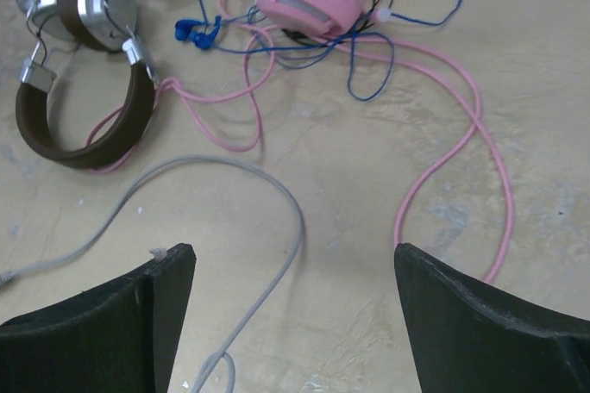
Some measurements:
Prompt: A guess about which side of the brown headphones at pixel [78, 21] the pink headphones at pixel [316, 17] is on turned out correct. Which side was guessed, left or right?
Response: Right

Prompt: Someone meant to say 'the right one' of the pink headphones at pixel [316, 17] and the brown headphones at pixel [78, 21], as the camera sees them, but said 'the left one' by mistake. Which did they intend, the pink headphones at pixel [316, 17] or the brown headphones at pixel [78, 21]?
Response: The pink headphones

